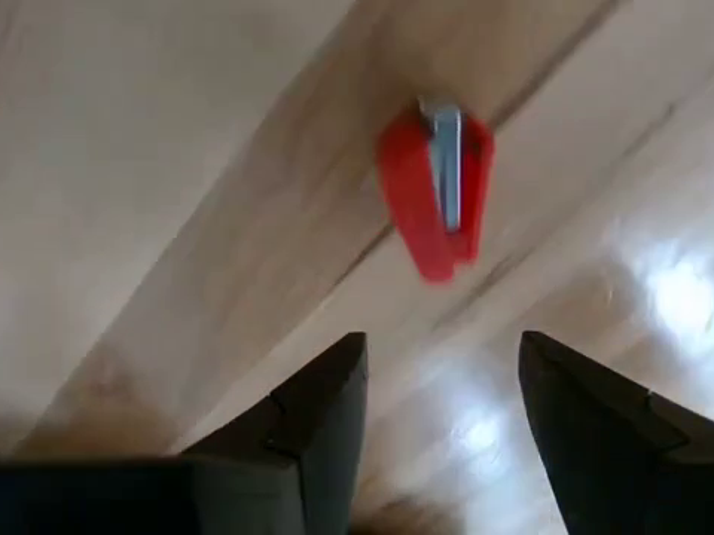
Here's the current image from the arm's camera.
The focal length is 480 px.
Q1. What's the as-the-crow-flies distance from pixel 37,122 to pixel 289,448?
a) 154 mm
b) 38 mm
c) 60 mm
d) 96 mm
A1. d

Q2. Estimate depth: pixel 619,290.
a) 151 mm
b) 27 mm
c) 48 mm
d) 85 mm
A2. a

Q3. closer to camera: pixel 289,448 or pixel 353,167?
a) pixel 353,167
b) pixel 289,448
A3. b

